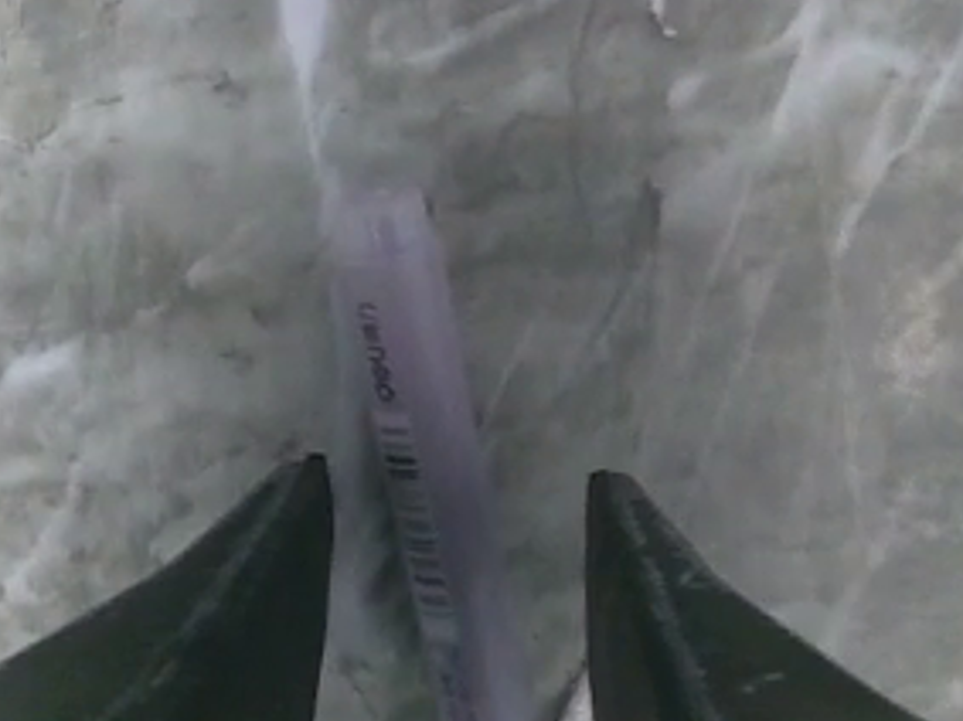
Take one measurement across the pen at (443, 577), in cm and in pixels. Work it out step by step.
Real span ~ 1.1 cm
Edges: (408, 585), (501, 565)
Span in the image = sqrt((501 - 408)**2 + (585 - 565)**2) = 95 px
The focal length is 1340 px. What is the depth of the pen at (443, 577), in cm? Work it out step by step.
Distance from the camera = focal length * real span / span in the image = 1340 * 1.1 / 95 = 15.5 cm
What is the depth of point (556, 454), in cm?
16.2
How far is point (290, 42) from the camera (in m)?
0.140
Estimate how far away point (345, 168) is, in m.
0.145
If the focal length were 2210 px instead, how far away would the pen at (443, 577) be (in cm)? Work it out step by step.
Distance from the camera = focal length * real span / span in the image = 2210 * 1.1 / 95 = 25.6 cm
